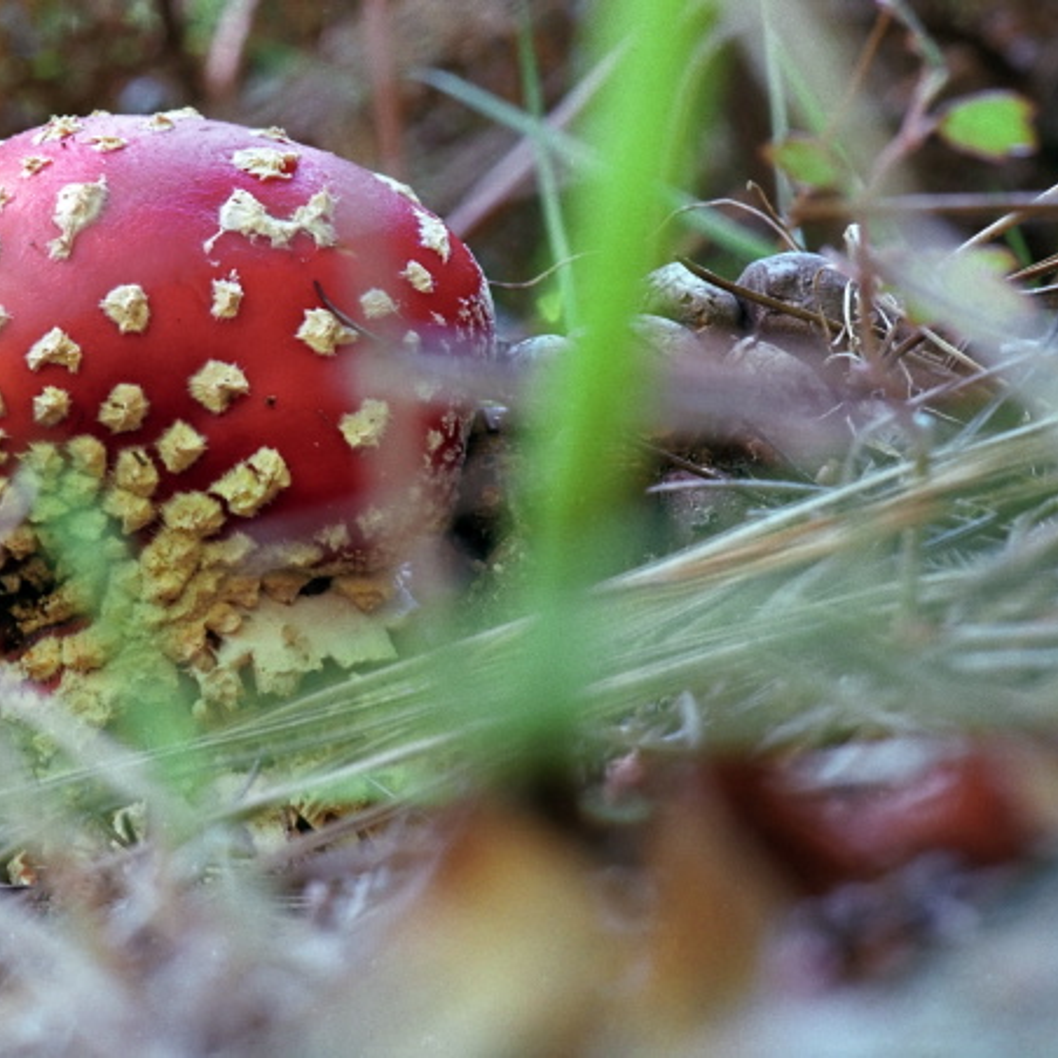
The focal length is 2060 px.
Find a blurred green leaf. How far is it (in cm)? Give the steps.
Location: (991, 125)
Edge pixels: (939, 120), (1038, 134)
Apparent span = √((1038 − 939)² + (134 − 120)²) = 100 px
True span ≈ 1.5 cm
Distance from the camera = focal length × true span / apparent span = 2060 × 1.5 / 100 = 30.9 cm
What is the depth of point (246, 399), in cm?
37.2
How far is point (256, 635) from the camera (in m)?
0.387
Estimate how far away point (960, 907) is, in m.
0.239
